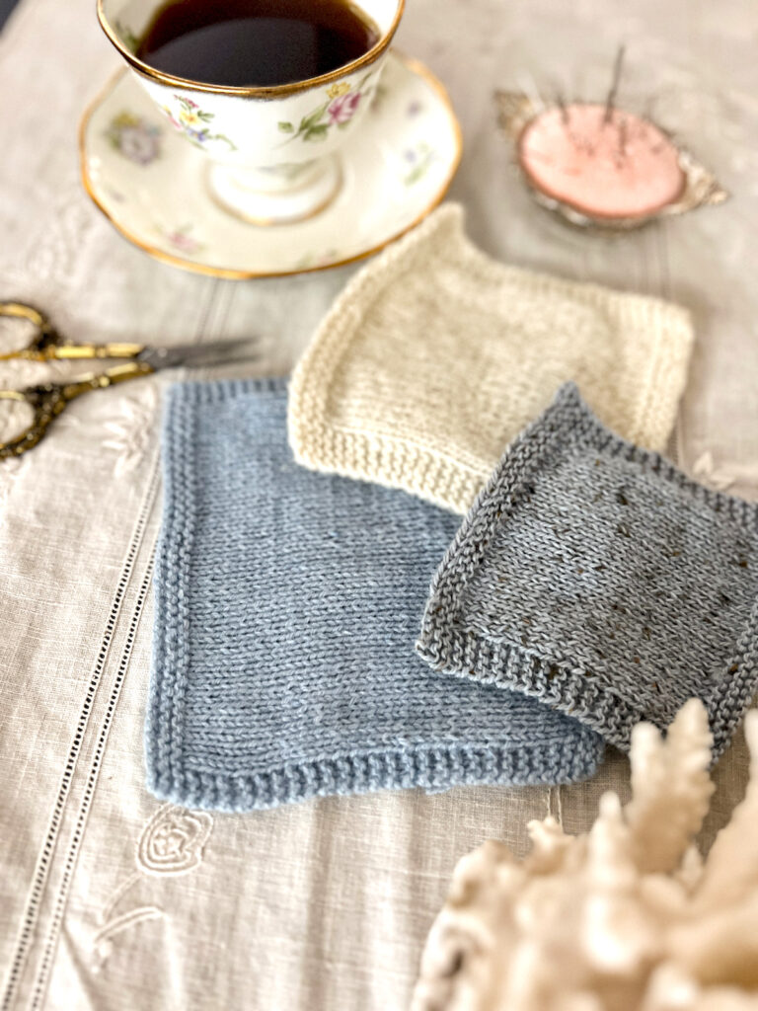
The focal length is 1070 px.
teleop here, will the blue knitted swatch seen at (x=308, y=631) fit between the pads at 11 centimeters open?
no
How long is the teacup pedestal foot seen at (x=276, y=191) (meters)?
It measures roughly 0.048 meters.
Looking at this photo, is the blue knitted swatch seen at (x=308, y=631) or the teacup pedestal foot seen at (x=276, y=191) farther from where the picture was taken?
Looks like the teacup pedestal foot.
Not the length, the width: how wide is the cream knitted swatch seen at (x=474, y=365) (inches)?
I'd estimate 5.5 inches.
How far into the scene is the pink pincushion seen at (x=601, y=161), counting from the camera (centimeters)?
Close to 40.8 centimeters.
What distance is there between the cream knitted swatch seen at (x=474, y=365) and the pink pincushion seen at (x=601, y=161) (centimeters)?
It comes to 10.5 centimeters.
